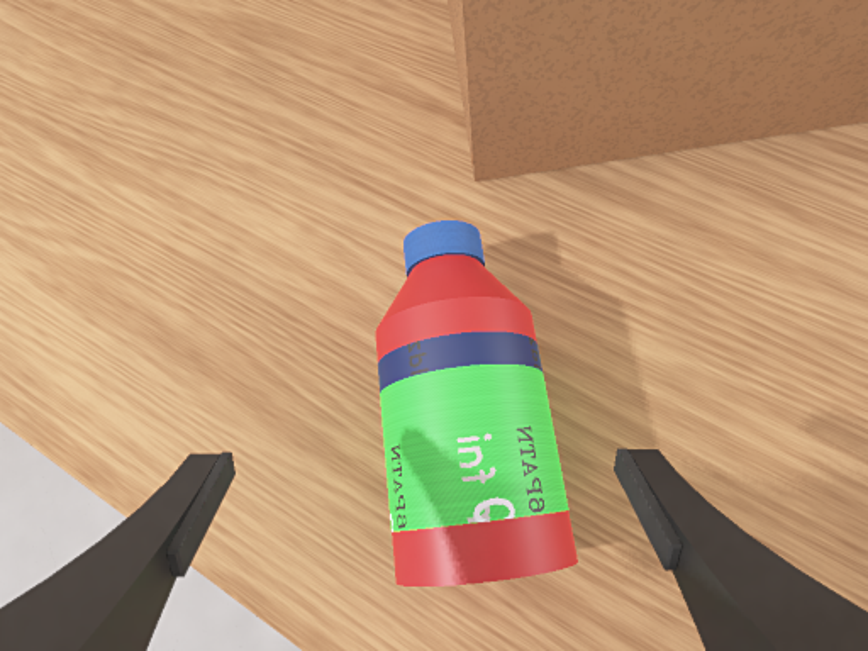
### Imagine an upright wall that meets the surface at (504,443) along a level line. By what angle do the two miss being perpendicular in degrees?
23°.

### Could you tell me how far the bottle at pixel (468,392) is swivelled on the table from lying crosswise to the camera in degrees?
83°.

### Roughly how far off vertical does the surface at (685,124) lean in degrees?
0°.

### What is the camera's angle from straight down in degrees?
20°.

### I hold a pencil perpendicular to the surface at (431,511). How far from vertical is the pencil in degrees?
26°.

